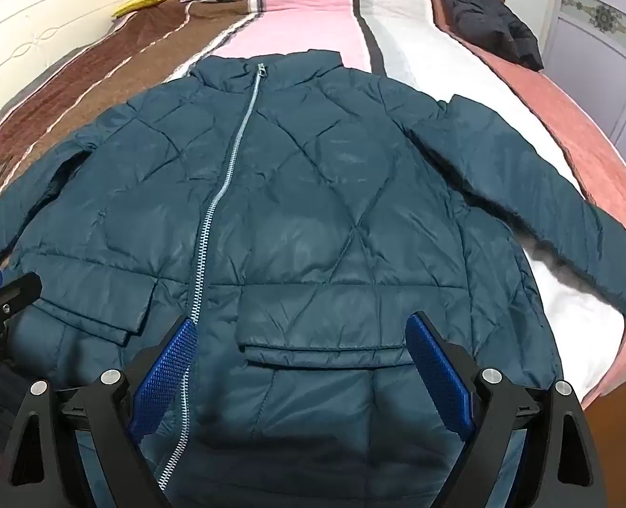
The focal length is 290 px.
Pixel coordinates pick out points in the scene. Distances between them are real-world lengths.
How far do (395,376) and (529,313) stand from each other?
4.23 inches

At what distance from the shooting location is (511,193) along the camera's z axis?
223mm

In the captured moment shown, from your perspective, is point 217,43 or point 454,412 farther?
point 217,43

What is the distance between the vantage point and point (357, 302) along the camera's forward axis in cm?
16.8

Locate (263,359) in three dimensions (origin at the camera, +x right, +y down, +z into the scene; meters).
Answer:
(-0.027, 0.059, 0.152)

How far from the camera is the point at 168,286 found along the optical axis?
17.0cm

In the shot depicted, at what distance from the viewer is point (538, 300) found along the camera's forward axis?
0.165m

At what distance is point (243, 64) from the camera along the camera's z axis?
33.8cm

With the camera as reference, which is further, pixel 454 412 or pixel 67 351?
pixel 67 351

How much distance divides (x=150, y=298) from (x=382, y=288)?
0.486 ft

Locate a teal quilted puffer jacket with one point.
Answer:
(329, 205)

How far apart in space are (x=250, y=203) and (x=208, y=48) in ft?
2.036

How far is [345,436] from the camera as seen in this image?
0.134 metres

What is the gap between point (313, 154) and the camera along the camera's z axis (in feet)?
0.784

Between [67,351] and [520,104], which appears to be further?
[520,104]

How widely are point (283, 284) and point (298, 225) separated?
0.043m

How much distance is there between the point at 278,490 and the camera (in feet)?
0.371

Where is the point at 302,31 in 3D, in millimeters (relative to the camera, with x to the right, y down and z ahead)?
(-23, -584, 594)
